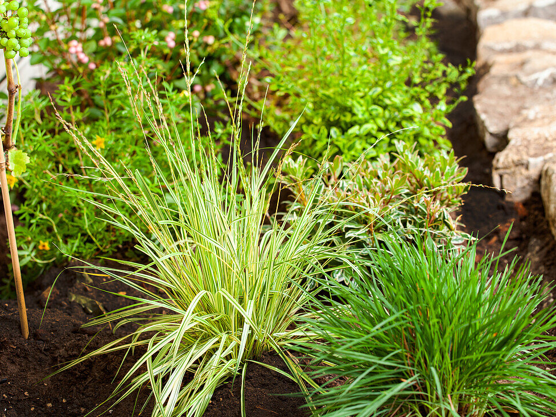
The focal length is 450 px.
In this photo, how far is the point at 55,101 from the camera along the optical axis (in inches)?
113

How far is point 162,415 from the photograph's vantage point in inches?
47.0

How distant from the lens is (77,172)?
2389 millimetres

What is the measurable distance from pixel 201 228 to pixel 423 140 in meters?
1.56

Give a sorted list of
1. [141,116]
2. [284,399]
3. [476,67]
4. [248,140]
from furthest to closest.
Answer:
[476,67]
[248,140]
[141,116]
[284,399]

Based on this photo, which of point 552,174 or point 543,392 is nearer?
point 543,392

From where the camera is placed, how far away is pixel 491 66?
3832 mm

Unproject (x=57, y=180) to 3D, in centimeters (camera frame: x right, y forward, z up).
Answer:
(-108, 219, 14)

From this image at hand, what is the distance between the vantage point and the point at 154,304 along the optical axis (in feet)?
4.57

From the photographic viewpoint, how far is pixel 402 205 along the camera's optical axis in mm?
2047

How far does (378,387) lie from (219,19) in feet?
8.69

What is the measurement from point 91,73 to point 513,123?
2.86 m

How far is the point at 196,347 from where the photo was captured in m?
1.44

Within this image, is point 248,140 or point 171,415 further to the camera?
point 248,140

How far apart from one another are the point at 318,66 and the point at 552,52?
2453 millimetres

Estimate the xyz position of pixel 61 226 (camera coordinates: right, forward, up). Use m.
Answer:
(-1.13, 2.32, -0.09)

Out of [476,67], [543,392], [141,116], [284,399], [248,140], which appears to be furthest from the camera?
[476,67]

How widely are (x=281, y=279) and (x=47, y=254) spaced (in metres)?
1.35

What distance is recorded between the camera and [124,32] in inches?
117

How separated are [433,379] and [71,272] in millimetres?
1735

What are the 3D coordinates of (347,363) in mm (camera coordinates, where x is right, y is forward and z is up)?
(188, 1211, -416)

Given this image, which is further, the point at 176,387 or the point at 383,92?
the point at 383,92

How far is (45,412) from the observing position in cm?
142
